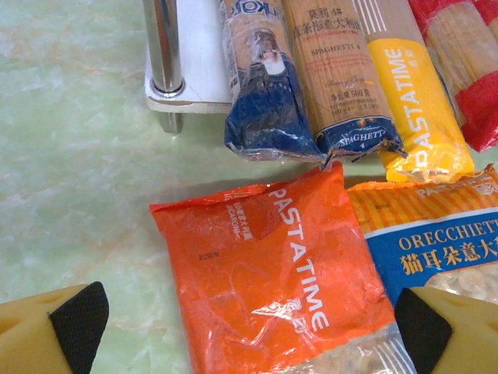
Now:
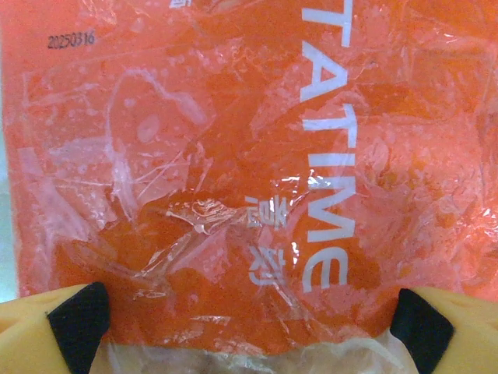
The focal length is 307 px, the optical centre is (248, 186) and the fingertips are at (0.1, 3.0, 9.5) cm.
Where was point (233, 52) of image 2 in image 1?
[270, 251]
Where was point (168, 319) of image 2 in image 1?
[268, 359]
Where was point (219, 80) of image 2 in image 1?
[268, 261]
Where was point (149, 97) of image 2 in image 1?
[246, 272]
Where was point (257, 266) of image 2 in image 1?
[296, 326]
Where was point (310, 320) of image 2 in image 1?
[320, 342]
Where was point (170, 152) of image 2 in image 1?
[258, 290]
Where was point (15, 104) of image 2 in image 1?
[189, 284]
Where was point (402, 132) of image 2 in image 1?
[328, 264]
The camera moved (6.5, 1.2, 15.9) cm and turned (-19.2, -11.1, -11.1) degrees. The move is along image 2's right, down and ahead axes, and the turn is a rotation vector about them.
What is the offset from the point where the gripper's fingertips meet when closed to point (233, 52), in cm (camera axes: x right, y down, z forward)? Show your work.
Match in image 1: (270, 251)
Lens distortion: small
Without the rotation = (270, 251) rotated by (19.2, 11.1, 11.1) degrees = (327, 157)
Parallax in y = 157 - 52 = 105 px
Pixels from centre = 157 - 186 = -29 px
Depth = (focal length × move down - pixels from centre × move ahead) / parallax = (307 × 1.2 - (-29) × 15.9) / 105 = (368.4 - (-461.1)) / 105 = 829.5 / 105 = 7.9 cm
Right of the camera = (x - centre x) × depth / focal length = (233 - 248) × 7.9 / 307 = -0.4 cm
Down from the camera = (y - centre y) × depth / focal length = (52 - 186) × 7.9 / 307 = -3.4 cm
From the fingertips = (right, down, depth) - fingertips = (-0.4, -3.4, 7.9) - (0.1, 3.0, 9.5) = (-0.5, -6.4, -1.6) cm
Between the fingers? no
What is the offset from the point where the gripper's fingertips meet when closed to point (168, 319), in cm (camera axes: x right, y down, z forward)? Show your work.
Match in image 1: (268, 359)
Lens distortion: small
Without the rotation = (268, 359) rotated by (19.2, 11.1, 11.1) degrees = (302, 250)
Parallax in x = 302 - 168 = 134 px
Pixels from centre = 302 - 248 = 54 px
Depth = (focal length × move right - pixels from centre × move ahead) / parallax = (307 × 6.5 - 54 × 15.9) / 134 = (1995.5 - 858.6) / 134 = 1136.9 / 134 = 8.5 cm
Right of the camera = (x - centre x) × depth / focal length = (168 - 248) × 8.5 / 307 = -2.2 cm
Down from the camera = (y - centre y) × depth / focal length = (319 - 186) × 8.5 / 307 = 3.7 cm
From the fingertips = (right, down, depth) - fingertips = (-2.2, 3.7, 8.5) - (0.1, 3.0, 9.5) = (-2.3, 0.7, -1.0) cm
Between the fingers? maybe
